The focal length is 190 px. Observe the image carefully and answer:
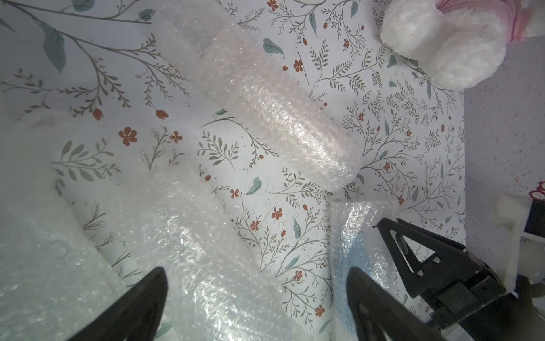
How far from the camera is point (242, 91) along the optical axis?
185mm

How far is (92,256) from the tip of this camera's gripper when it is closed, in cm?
13.9

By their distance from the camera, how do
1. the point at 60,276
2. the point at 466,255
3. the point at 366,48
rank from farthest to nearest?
1. the point at 366,48
2. the point at 466,255
3. the point at 60,276

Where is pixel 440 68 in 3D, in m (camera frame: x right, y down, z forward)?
(0.264, -0.136, 0.275)

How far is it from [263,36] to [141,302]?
277 millimetres

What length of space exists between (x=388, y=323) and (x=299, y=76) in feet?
0.88

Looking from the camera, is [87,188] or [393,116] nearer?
[87,188]

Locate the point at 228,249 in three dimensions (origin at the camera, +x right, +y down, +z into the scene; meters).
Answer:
(-0.027, 0.067, 0.168)

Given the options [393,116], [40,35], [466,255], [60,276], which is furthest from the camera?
[393,116]

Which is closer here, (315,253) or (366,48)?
(315,253)

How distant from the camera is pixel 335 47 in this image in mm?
294

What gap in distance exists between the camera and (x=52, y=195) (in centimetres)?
16.2

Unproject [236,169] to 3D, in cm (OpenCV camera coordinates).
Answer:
(-2.9, 0.0, 23.7)

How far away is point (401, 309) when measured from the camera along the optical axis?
66 mm

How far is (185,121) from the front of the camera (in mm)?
213

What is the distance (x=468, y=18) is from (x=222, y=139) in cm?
43.0

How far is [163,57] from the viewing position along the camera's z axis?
0.646ft

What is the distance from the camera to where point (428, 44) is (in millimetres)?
294

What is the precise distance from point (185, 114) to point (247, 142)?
0.256 feet

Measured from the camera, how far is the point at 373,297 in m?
0.07

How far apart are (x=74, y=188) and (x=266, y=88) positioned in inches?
7.91

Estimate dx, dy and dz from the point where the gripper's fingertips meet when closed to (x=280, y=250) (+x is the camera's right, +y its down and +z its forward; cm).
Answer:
(3.0, 5.6, 16.9)

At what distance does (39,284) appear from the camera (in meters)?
0.12

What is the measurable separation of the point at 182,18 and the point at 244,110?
90 mm

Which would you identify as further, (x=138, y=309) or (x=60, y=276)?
(x=60, y=276)

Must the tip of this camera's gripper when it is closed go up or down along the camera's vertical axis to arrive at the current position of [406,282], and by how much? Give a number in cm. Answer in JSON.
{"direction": "down", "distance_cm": 7.0}

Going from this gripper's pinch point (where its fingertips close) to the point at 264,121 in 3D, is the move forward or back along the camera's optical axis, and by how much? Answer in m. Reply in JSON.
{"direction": "forward", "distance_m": 0.105}
